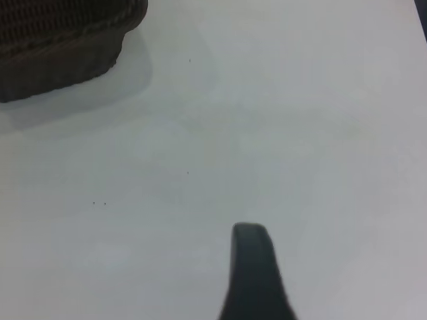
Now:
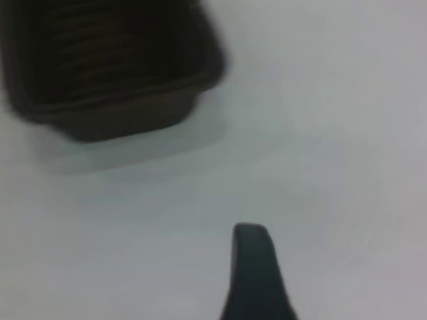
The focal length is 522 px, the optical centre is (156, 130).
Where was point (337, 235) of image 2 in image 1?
[264, 169]
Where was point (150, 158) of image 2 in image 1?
[73, 112]
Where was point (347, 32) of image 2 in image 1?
out of view
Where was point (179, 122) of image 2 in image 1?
[101, 73]
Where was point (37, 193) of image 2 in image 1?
out of view
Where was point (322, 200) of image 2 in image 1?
[248, 137]
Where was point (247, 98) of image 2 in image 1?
[169, 43]
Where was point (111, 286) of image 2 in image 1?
[42, 245]
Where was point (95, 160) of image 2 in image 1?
[15, 119]
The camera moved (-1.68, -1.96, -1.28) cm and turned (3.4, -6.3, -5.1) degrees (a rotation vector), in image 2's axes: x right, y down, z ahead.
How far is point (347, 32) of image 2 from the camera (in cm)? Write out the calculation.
Match in image 1: out of view, so can't triangulate
Depth by eye ≈ 61.3 cm
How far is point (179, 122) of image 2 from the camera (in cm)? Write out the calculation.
Match in image 1: (101, 73)
Lens distortion: small
With the camera's turn undone = (101, 73) rotated by (-3.4, 6.3, 5.1) degrees = (163, 102)
Parallax in y = 102 - 122 = -20 px
Pixels from centre = 102 - 130 = -28 px
Depth = (focal length × move down - pixels from centre × move ahead) / parallax = (522 × (-1.96) - (-28) × (-1.28)) / (-20) = (-1023.12 - 35.84) / (-20) = -1058.96 / (-20) = 52.9 cm
